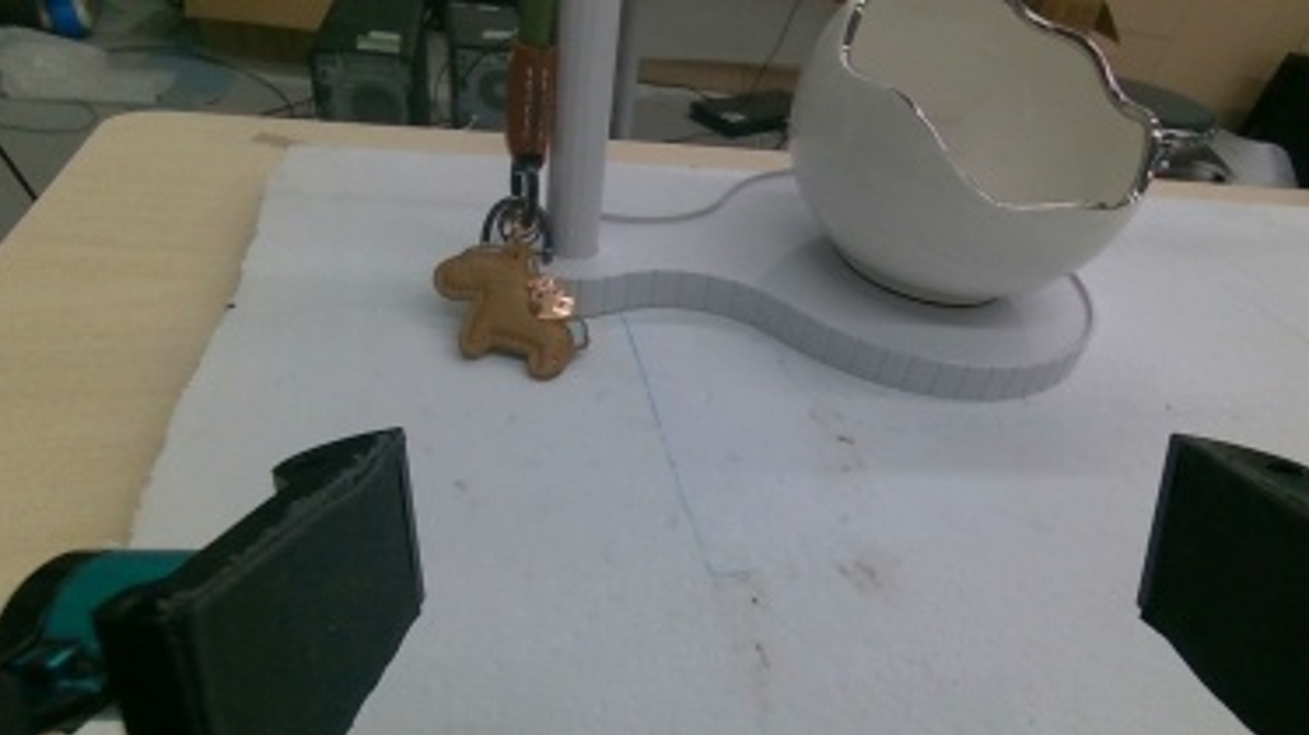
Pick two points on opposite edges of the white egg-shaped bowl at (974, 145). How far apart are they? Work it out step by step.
Physical size: about 13.3 cm
Edges: (792, 152), (1156, 152)
Size in pixels = 1156 - 792 = 364 px
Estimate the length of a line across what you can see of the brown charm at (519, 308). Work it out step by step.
Physical size: about 3.6 cm
Edges: (464, 330), (562, 292)
Size in pixels = sqrt((562 - 464)^2 + (330 - 292)^2) = 105 px
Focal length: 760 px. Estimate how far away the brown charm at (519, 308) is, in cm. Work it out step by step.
Distance = focal length * physical size / size in pixels = 760 * 3.6 / 105 = 26.1 cm
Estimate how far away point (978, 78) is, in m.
0.321
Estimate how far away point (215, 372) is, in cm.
22.6
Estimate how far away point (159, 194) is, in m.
0.332
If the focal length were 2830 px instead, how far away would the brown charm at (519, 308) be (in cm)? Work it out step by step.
Distance = focal length * physical size / size in pixels = 2830 * 3.6 / 105 = 97.0 cm
